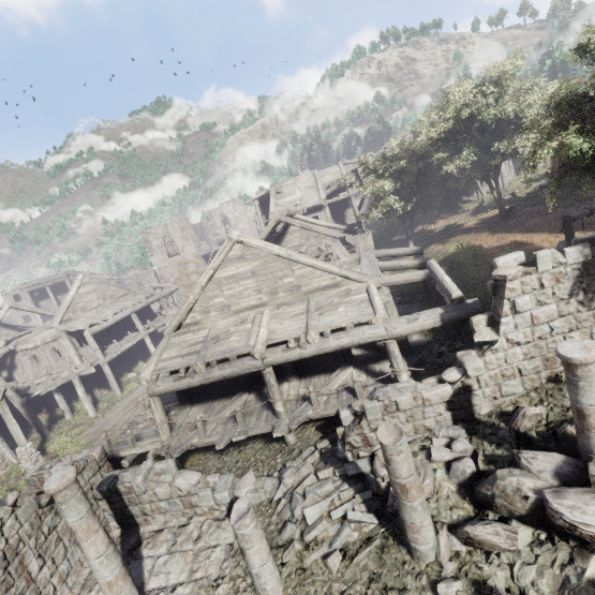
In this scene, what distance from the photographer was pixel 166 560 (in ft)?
31.5

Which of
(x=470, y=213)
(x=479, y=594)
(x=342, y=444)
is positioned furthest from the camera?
(x=470, y=213)

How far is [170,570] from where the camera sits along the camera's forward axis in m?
9.27

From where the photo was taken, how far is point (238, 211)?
65.0 m

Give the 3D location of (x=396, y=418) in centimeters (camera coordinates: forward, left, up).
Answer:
(918, -257, -313)

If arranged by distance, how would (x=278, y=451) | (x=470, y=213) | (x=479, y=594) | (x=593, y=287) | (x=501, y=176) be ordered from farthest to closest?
(x=501, y=176), (x=470, y=213), (x=278, y=451), (x=593, y=287), (x=479, y=594)

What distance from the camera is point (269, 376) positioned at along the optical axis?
1161 centimetres

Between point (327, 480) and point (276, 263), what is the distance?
7.35 meters

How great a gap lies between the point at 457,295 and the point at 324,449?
6.04m

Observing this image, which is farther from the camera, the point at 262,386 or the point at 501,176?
the point at 501,176

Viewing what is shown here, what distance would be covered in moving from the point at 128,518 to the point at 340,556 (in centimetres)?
699

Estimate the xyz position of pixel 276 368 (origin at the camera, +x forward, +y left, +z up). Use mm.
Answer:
(13956, 871, -2794)

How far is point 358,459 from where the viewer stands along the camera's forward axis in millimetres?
9604

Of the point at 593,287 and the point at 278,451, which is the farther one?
the point at 278,451

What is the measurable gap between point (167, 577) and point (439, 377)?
28.5ft

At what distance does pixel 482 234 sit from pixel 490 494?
635 inches

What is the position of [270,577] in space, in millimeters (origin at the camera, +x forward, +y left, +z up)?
(7563, 571, -5868)

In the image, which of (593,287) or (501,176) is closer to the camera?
(593,287)

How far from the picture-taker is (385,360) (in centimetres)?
1326

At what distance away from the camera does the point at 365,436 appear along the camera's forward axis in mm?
9412

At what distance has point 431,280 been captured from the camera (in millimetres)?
12634

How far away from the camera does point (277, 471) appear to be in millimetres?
11122

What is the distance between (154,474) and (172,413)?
4050 mm
